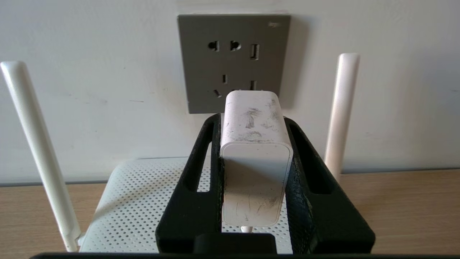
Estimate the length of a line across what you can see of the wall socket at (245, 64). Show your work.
Physical size ≈ 8.6 cm
Opposite edges: (183, 64), (283, 64)
Size in the image = 283 - 183 = 100 px
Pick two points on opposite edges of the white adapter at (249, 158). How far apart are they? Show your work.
Physical size ≈ 2.8 cm
Opposite edges: (222, 158), (291, 158)
Size in the image = 291 - 222 = 69 px
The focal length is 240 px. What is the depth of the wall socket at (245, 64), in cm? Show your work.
Distance from the camera = focal length * physical size / size in the image = 240 * 8.6 / 100 = 20.6 cm
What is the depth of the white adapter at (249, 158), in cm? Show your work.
Distance from the camera = focal length * physical size / size in the image = 240 * 2.8 / 69 = 9.7 cm
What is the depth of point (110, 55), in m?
0.200
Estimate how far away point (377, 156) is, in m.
0.311
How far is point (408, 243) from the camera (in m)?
0.255
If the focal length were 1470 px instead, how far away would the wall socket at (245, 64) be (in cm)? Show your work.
Distance from the camera = focal length * physical size / size in the image = 1470 * 8.6 / 100 = 126.4 cm
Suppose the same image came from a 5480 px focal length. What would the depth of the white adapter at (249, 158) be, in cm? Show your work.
Distance from the camera = focal length * physical size / size in the image = 5480 * 2.8 / 69 = 222.4 cm
